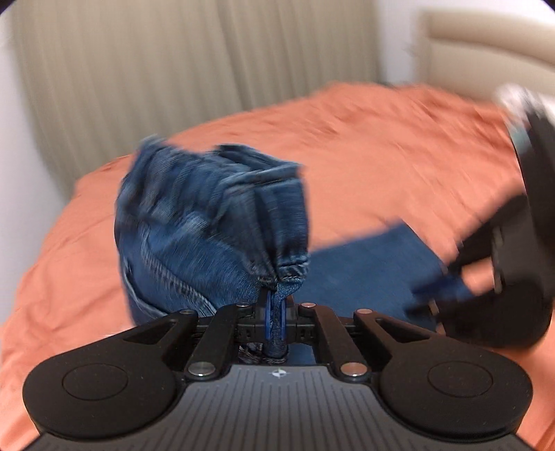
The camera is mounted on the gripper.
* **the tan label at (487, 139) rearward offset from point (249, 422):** not in this picture
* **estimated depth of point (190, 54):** 121cm
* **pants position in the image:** (208, 222)
